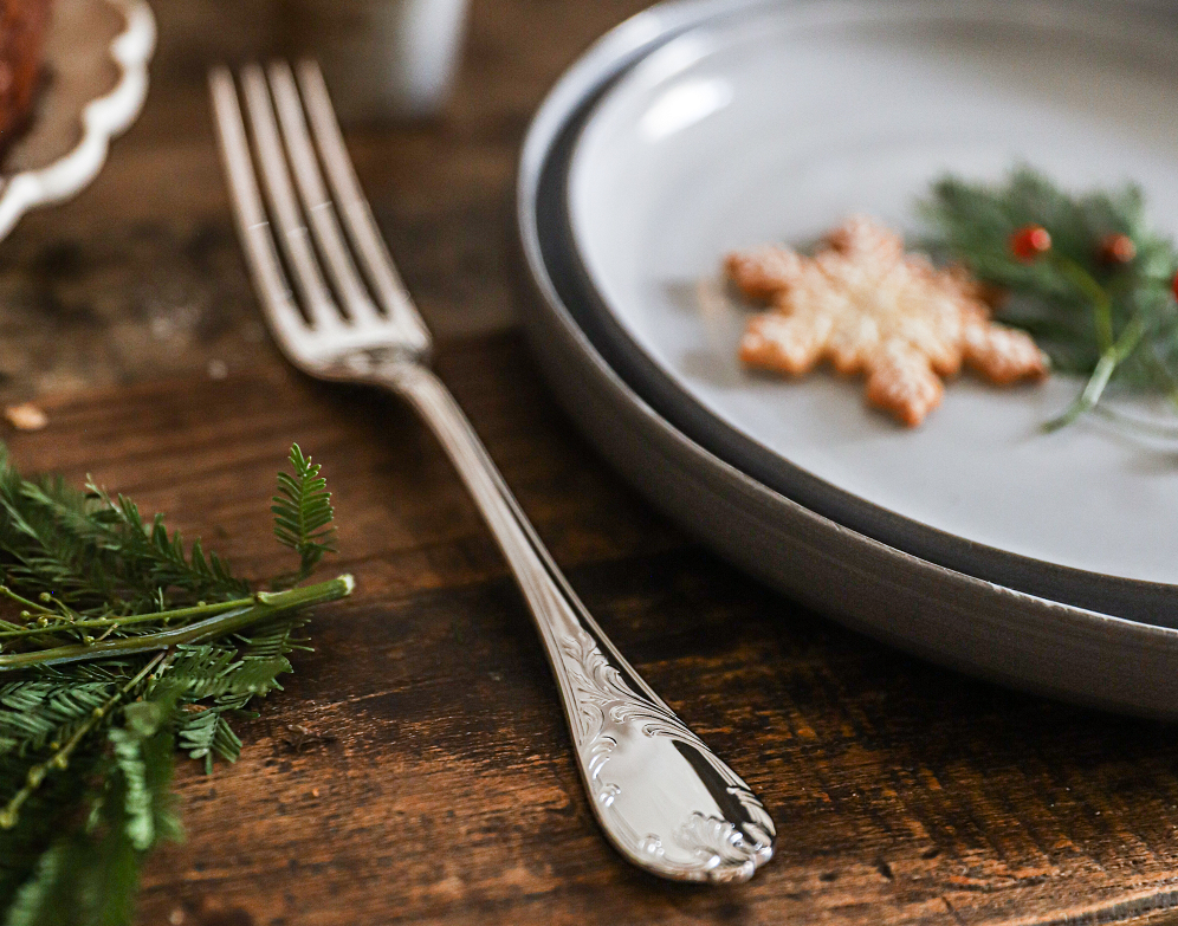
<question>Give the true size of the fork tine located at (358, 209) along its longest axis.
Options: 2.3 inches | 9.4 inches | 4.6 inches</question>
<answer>2.3 inches</answer>
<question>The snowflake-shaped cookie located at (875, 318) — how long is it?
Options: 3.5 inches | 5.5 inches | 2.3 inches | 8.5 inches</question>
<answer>2.3 inches</answer>
